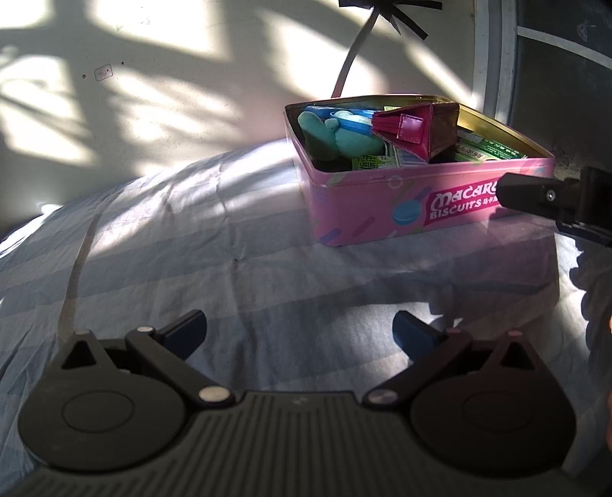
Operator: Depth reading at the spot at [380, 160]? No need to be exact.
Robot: ~31 cm
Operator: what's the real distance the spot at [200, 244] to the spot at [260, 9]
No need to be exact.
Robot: ~38 cm
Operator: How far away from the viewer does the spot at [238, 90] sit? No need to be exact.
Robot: ~42 cm
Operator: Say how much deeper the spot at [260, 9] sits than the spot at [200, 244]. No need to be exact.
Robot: ~6 cm
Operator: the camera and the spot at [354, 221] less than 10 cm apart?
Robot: no
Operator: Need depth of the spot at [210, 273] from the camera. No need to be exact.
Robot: ~24 cm
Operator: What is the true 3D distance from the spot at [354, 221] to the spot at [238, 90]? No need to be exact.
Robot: ~34 cm
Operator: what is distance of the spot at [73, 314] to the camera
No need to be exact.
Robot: ~22 cm
